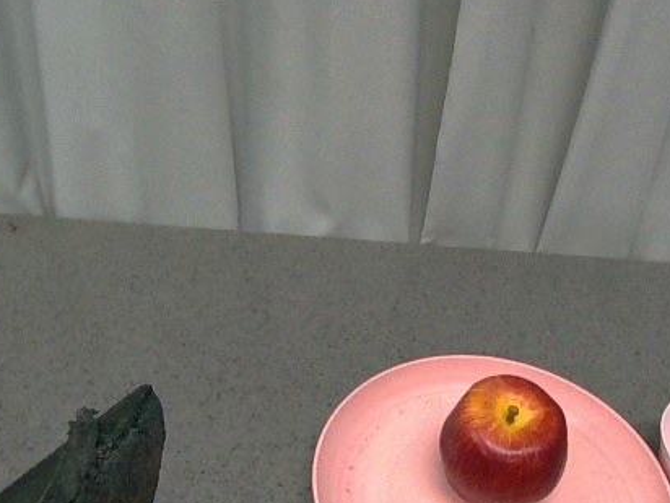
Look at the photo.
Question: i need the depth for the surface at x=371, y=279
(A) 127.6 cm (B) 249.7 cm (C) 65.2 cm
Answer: (C)

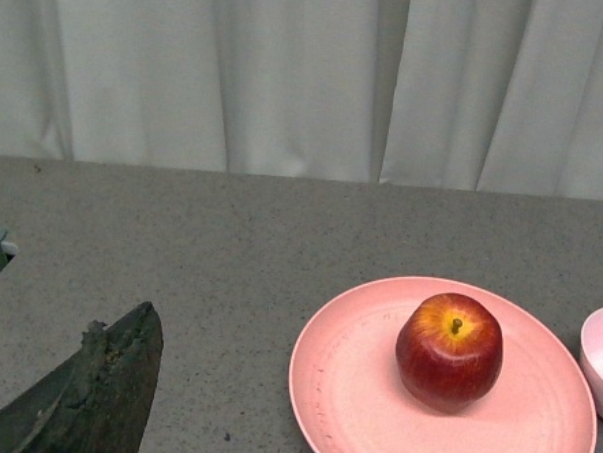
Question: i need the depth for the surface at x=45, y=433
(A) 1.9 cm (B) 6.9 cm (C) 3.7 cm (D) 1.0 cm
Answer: (B)

